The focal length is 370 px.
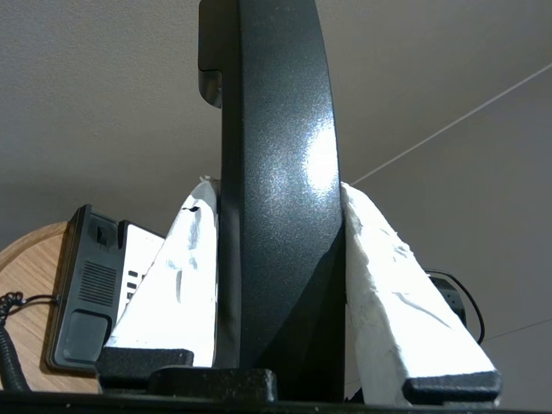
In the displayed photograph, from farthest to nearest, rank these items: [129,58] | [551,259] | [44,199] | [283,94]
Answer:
[551,259] → [44,199] → [129,58] → [283,94]

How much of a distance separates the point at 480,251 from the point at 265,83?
0.981 metres

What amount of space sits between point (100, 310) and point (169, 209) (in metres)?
0.334

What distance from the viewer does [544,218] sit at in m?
0.885

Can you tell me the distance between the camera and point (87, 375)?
435 millimetres

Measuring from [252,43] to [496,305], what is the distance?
3.249 feet

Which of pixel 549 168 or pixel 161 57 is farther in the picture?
pixel 549 168

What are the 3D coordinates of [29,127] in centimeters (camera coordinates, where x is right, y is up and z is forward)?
(-30.4, 9.8, 43.5)

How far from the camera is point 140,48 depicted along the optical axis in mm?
412

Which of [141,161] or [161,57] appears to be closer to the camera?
[161,57]

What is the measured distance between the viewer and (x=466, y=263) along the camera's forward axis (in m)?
0.956

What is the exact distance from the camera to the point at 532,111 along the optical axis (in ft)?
3.051

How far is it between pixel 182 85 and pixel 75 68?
13.6cm

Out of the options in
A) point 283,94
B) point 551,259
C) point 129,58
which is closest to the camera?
point 283,94

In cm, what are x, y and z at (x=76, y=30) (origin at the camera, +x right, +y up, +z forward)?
(-20.1, 17.8, 36.0)

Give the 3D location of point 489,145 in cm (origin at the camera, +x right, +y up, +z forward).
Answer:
(52.4, 15.0, 96.8)

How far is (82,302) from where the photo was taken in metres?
0.446

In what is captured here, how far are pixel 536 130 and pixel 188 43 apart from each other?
85.6 centimetres

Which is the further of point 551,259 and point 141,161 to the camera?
point 551,259

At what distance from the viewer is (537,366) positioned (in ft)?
2.788

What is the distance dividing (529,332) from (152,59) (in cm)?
94.2

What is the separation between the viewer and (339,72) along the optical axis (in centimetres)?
62.2

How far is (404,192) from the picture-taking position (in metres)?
1.065
